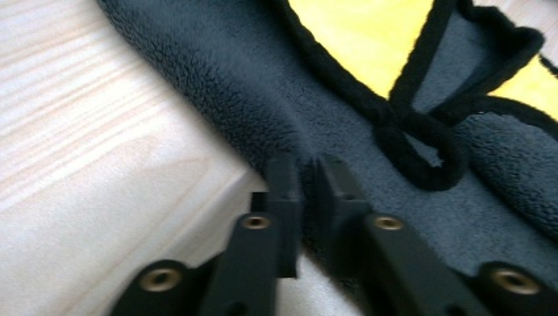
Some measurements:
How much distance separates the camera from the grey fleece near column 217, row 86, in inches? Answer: about 4.0 inches
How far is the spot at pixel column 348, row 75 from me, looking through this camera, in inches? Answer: about 5.3 inches
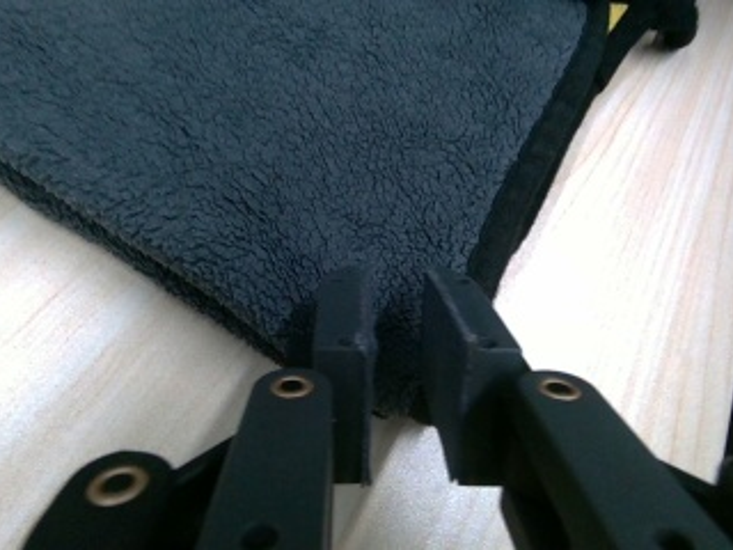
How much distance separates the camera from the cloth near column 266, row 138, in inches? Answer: about 4.7 inches
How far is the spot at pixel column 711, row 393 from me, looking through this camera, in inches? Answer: about 5.4 inches
